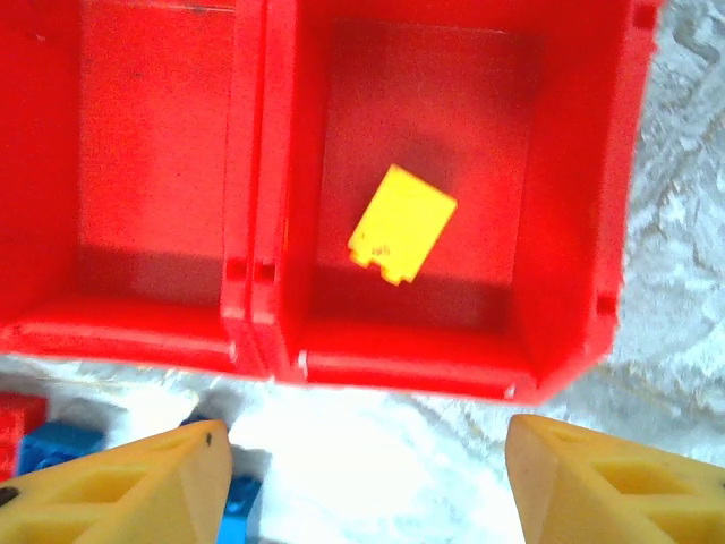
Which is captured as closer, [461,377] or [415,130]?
[461,377]

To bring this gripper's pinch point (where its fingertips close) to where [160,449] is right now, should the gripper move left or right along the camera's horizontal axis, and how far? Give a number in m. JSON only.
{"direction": "left", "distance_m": 0.037}

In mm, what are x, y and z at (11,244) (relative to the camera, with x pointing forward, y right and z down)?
(182, -147, -12)

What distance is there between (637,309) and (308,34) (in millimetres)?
199

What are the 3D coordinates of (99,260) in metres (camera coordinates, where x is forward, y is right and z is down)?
(0.224, -0.135, -0.006)

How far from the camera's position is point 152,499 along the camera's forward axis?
62 millimetres

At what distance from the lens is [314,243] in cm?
21.3

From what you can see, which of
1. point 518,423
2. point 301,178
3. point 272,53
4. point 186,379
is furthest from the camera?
point 186,379

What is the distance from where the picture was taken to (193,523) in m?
0.076

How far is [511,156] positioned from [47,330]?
22.2 cm

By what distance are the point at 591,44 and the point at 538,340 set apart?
11.2 cm

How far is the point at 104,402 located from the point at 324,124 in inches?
7.43

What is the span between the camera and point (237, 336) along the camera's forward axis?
6.30 inches

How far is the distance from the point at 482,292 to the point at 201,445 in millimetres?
168

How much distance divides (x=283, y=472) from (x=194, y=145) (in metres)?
0.177

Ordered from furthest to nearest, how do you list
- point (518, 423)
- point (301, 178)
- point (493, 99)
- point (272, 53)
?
point (493, 99) > point (301, 178) > point (272, 53) > point (518, 423)

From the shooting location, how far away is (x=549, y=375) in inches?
6.68

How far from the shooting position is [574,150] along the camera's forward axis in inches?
6.39

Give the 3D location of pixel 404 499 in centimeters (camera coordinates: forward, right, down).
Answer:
(23.9, 2.2, 12.3)

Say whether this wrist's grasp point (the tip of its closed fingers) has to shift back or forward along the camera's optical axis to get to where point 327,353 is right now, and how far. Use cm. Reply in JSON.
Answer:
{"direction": "forward", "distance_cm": 8.9}

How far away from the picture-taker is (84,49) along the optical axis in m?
0.212

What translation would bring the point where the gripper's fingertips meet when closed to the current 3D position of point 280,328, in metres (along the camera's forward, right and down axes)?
(0.058, -0.030, -0.016)

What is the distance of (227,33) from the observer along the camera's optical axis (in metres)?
0.209

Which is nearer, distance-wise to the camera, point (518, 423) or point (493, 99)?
point (518, 423)

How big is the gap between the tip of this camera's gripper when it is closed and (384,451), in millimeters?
155

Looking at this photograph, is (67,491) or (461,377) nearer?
(67,491)

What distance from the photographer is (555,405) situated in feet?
0.752
